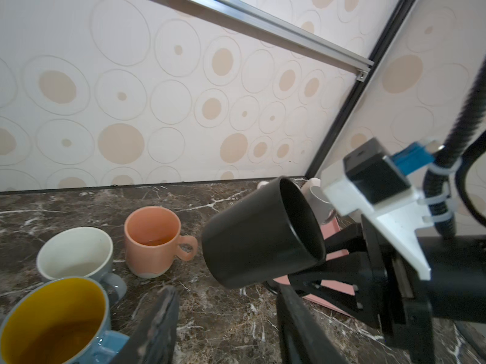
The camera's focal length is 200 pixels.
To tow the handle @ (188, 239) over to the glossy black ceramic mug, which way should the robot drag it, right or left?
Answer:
Right
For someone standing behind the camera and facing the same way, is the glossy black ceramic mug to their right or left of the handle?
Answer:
Right
